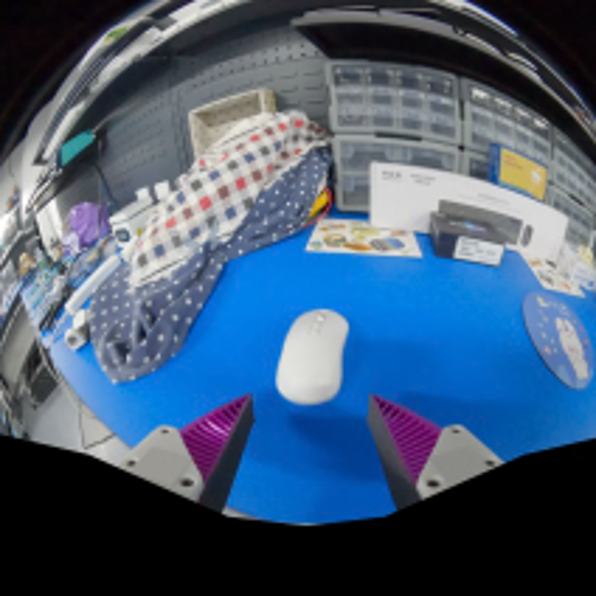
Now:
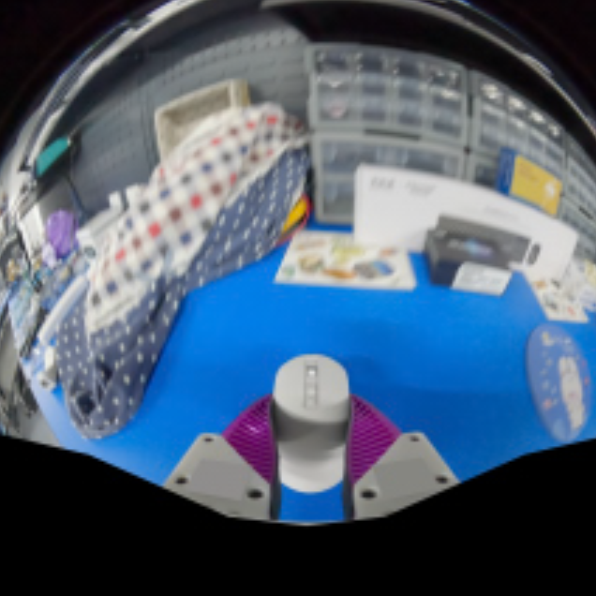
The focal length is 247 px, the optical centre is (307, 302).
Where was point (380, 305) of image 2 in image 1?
[393, 267]
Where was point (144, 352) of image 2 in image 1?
[192, 298]
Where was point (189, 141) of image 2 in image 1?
[227, 139]
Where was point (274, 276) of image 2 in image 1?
[304, 248]
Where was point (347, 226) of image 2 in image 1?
[363, 214]
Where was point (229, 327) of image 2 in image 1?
[267, 283]
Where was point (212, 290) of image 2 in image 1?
[249, 259]
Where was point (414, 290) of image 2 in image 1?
[421, 261]
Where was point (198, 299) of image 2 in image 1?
[237, 265]
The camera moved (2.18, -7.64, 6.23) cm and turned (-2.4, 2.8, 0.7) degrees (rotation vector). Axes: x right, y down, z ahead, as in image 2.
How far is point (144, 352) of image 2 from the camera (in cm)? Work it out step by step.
Match in image 1: (192, 298)
Lens distortion: too large to triangulate
Estimated depth ≈ 24.4 cm
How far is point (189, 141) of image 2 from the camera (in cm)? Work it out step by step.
Match in image 1: (227, 139)
Lens distortion: too large to triangulate
Estimated depth ≈ 36.5 cm
